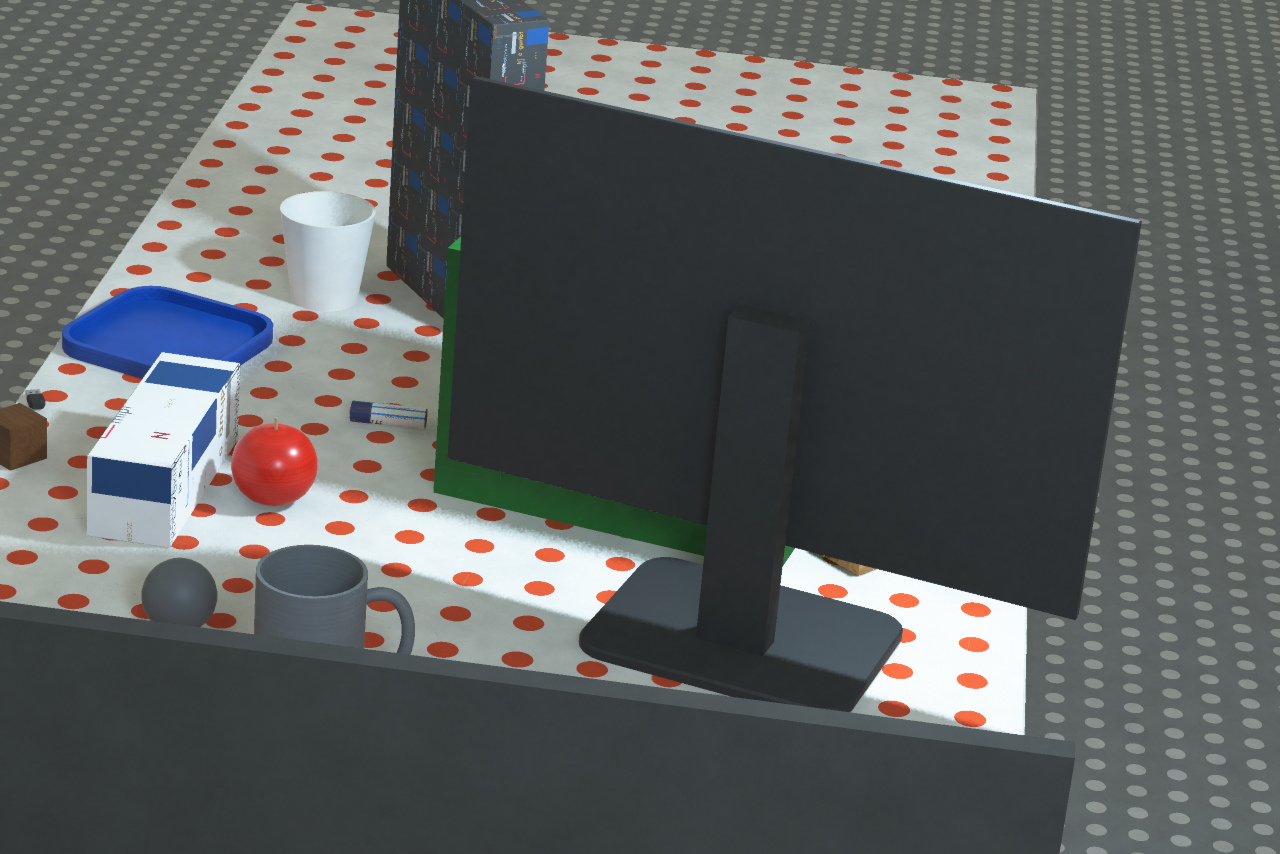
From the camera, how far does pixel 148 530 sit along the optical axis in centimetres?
253.9

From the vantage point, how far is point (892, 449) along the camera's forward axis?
2366mm

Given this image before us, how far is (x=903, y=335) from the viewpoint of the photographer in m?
2.33

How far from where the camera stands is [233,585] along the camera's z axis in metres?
2.50

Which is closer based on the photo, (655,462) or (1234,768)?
(655,462)

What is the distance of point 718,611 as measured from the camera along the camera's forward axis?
2445 millimetres

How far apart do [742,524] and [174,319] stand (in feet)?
2.43

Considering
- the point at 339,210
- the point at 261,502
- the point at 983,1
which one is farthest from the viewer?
the point at 983,1

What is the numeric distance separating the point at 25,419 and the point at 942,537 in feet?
2.56

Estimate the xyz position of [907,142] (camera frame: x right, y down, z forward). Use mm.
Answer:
(291, -310, 3504)

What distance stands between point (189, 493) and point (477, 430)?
0.838ft

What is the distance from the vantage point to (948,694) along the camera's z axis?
2436 mm

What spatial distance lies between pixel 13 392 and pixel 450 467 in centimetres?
216.6

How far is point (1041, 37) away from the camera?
653.0 cm

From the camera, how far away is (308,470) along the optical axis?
2600 millimetres

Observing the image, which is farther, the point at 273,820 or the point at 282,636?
the point at 282,636

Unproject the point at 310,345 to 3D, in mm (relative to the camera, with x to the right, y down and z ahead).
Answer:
(-298, -74, 2907)
